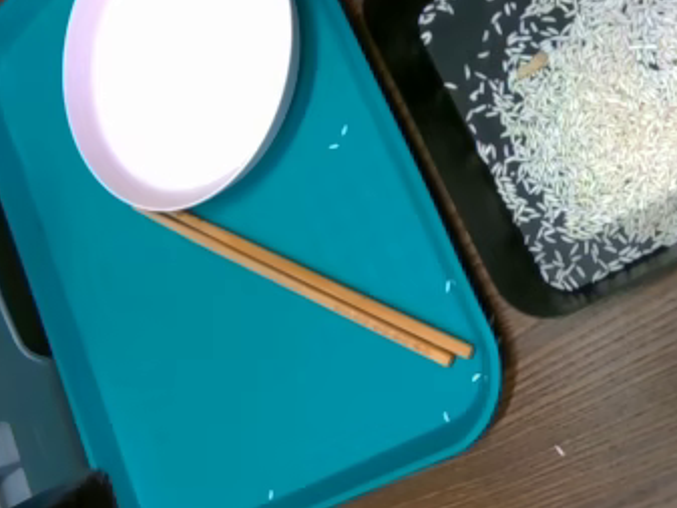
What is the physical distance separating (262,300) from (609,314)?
202mm

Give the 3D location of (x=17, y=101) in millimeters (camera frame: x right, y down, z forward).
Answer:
(-238, -114, 526)

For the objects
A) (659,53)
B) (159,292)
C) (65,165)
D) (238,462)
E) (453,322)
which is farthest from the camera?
(65,165)

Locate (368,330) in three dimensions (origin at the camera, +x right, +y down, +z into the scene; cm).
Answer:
(1.7, 4.2, 35.6)

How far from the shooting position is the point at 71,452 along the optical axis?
0.464 m

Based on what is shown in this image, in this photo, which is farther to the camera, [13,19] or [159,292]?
[13,19]

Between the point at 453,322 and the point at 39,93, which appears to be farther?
the point at 39,93

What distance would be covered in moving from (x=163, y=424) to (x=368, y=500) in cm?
15.6

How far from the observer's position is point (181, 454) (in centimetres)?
43.5

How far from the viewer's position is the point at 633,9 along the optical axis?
0.278 m

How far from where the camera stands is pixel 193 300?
428 millimetres

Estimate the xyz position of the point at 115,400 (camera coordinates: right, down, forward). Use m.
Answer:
(-0.150, 0.101, 0.469)

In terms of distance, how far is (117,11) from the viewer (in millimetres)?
452

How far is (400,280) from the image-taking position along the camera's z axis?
345 mm

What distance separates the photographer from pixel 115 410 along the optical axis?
18.46 inches

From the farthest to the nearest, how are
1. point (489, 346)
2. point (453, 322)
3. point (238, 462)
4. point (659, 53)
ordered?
point (238, 462) → point (453, 322) → point (489, 346) → point (659, 53)

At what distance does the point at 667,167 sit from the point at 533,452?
150 millimetres

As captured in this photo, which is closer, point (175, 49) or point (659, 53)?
point (659, 53)

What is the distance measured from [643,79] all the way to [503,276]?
0.109 m

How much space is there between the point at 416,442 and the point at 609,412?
4.02 inches

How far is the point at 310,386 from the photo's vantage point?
14.90 inches

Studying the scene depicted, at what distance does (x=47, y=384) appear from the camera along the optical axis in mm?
475

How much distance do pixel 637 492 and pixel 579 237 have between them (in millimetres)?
121
